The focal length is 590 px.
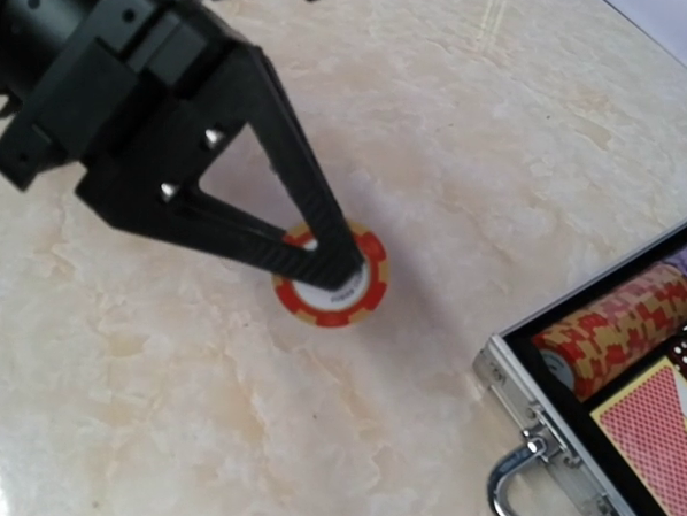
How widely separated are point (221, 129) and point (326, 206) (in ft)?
0.132

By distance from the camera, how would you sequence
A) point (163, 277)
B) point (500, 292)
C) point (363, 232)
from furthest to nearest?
point (500, 292)
point (163, 277)
point (363, 232)

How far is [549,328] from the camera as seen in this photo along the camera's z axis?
10.80 inches

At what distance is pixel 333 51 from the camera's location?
17.96 inches

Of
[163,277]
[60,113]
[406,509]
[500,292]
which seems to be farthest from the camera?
[500,292]

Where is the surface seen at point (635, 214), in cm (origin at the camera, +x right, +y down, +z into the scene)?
(20.4, -3.0, 38.5)

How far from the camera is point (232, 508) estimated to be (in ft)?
0.786

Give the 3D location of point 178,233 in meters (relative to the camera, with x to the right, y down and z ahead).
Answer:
(-0.050, -0.007, 0.174)

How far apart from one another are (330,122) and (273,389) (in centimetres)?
20.2

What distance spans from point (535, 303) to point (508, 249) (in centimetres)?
4.0

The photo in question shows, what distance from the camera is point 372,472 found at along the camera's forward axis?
0.257 m

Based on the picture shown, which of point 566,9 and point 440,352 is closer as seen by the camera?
point 440,352

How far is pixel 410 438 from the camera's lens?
0.270 m

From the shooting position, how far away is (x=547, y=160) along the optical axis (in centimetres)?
40.6

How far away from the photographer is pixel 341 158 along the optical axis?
1.247 ft

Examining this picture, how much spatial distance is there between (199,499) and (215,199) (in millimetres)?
131

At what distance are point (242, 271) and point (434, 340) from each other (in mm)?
109

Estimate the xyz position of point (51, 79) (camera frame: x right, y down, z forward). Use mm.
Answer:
(-71, -44, 131)

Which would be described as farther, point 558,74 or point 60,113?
point 558,74

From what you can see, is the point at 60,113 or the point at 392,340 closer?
the point at 60,113

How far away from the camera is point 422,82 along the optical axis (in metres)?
0.444

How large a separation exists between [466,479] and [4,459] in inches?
8.41

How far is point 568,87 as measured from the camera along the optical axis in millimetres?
470
